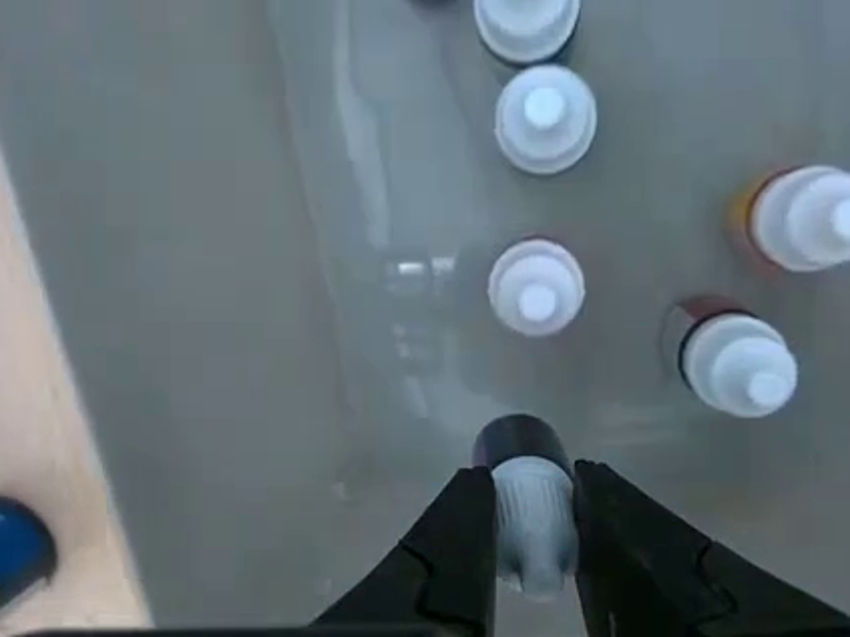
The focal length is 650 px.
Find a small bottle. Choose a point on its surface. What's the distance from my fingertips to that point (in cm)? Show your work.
Where the fingertips would meet: pixel (525, 482), depth: about 11.0 cm
Small bottle: pixel (806, 218), depth: about 11.3 cm
Forward = object depth - fingertip depth = 11.3 - 11.0 = 0.3 cm
Right of the fingertips: about 5.0 cm
Down from the fingertips: about -4.5 cm
Total distance = sqrt(forward^2 + right^2 + down^2) = sqrt(0.3^2 + 5.0^2 + (-4.5)^2) = 6.7 cm
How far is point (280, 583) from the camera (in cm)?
19.3
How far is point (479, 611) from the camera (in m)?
0.062
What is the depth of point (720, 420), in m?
0.160
